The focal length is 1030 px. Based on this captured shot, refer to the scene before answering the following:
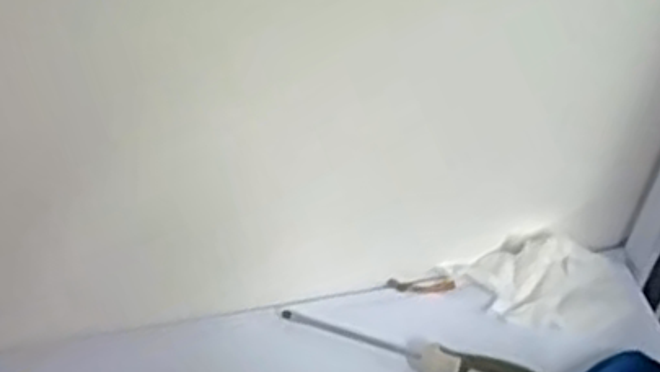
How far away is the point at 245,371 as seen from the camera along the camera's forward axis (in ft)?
2.374

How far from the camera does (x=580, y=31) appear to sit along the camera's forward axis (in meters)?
0.712

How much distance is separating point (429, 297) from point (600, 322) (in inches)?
4.86

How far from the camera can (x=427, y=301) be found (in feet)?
2.508

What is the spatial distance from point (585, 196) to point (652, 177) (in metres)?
0.050

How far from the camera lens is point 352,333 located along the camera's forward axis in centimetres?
72.7

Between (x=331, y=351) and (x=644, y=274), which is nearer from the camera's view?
(x=331, y=351)

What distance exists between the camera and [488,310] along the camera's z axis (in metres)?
0.752

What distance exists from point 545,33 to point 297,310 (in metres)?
0.265

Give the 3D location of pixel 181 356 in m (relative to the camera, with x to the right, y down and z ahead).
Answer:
(-0.105, 0.120, 0.729)

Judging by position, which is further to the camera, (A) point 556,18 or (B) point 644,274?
(B) point 644,274

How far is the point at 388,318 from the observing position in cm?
75.4

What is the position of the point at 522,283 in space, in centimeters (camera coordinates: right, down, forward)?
(14.0, 7.0, 75.4)

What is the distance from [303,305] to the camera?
2.451 ft

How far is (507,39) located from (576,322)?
20.9cm

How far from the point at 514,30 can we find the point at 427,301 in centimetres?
20.8

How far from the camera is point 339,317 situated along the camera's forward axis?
2.458 feet

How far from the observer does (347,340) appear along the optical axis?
2.358ft

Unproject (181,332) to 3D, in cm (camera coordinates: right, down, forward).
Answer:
(-10.5, 10.3, 73.1)

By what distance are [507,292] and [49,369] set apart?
0.331 metres
